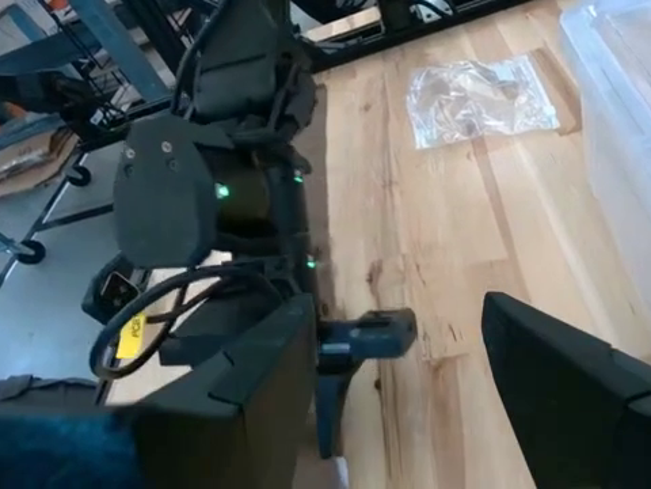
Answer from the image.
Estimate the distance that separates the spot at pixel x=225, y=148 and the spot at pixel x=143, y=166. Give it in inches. Around 1.7 inches, point to point.
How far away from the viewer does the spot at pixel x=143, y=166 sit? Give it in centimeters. 22.4 centimeters or so.
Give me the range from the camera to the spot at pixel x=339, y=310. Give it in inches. It's roughly 16.0 inches from the lens.
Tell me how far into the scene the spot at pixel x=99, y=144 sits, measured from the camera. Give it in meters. Its depth is about 0.868 meters.
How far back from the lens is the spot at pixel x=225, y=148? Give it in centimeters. Somewhere near 24.3 centimeters.
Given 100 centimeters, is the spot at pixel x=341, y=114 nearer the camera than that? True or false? true
